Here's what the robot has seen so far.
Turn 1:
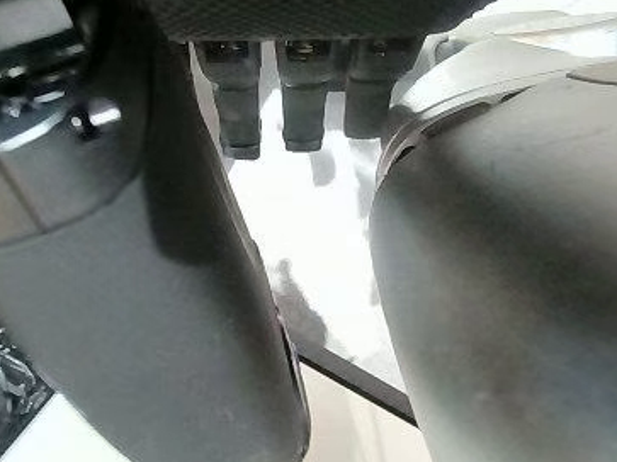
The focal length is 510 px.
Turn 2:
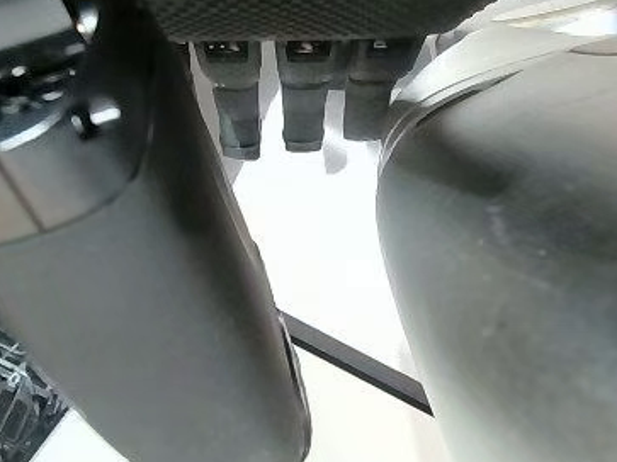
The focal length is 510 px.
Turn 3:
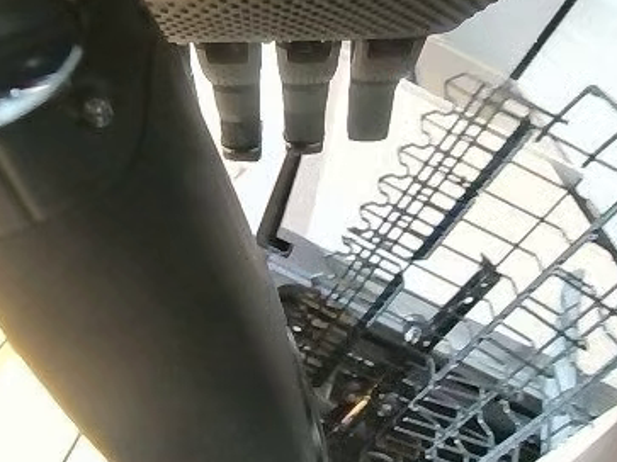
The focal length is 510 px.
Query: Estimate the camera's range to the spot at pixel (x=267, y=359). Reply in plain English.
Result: Depth: 7.3 cm.
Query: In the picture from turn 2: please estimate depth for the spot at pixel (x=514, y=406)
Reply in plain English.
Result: 6.6 cm, roughly.
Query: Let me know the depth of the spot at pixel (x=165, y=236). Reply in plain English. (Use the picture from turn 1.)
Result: The camera is 6.1 cm from the spot at pixel (x=165, y=236).
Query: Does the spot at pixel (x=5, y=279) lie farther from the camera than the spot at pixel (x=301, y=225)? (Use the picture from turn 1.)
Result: no
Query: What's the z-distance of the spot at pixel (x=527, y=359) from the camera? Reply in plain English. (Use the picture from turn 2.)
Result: It's roughly 6.6 cm from the lens.
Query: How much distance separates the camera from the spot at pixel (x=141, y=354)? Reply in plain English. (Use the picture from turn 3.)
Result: I'd estimate 6.3 cm.
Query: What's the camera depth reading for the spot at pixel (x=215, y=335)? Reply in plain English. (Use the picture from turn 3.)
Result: About 6.6 cm.
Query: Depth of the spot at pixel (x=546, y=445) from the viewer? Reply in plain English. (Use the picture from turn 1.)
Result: Close to 6.9 cm.
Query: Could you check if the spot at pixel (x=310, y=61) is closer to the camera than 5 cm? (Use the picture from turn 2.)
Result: no
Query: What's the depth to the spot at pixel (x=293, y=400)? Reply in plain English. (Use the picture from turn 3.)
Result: It's 7.9 cm away.
